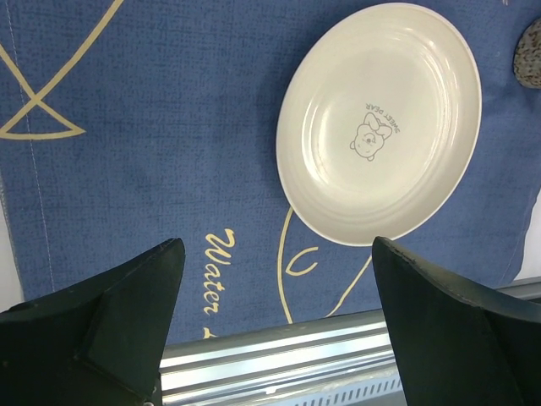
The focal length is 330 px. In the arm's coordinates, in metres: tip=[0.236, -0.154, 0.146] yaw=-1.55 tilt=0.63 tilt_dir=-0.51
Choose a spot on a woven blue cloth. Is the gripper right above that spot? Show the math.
Woven blue cloth: at (128, 127)
Spot straight below the gripper: (222, 176)
Error right in the picture: about -0.065 m
Error up in the picture: about 0.042 m
Picture right, in the arm's axes = (cos(yaw), sin(yaw)) = (cos(-1.55), sin(-1.55)) = (0.021, -1.000)
Picture up, in the arm's axes = (-sin(yaw), cos(yaw)) = (1.000, 0.021)
Move = error right * picture right + error up * picture up = -0.065 * (0.021, -1.000) + 0.042 * (1.000, 0.021) = (0.041, 0.066) m
Target = tip + move = (0.236, -0.154) + (0.041, 0.066) = (0.277, -0.088) m
Length of the move = sqrt(0.041^2 + 0.066^2) = 0.078 m
Lined up (within 0.02 m)? 0.078 >= 0.02, so no
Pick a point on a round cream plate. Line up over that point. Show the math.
Round cream plate: at (380, 123)
Spot straight below the gripper: (222, 176)
Error right in the picture: about 0.142 m
Error up in the picture: about 0.037 m
Picture right, in the arm's axes = (cos(yaw), sin(yaw)) = (cos(-1.55), sin(-1.55)) = (0.021, -1.000)
Picture up, in the arm's axes = (-sin(yaw), cos(yaw)) = (1.000, 0.021)
Move = error right * picture right + error up * picture up = 0.142 * (0.021, -1.000) + 0.037 * (1.000, 0.021) = (0.040, -0.141) m
Target = tip + move = (0.236, -0.154) + (0.040, -0.141) = (0.276, -0.295) m
Length of the move = sqrt(0.040^2 + (-0.141)^2) = 0.147 m
Already lined up (within 0.02 m)? 0.147 >= 0.02, so no
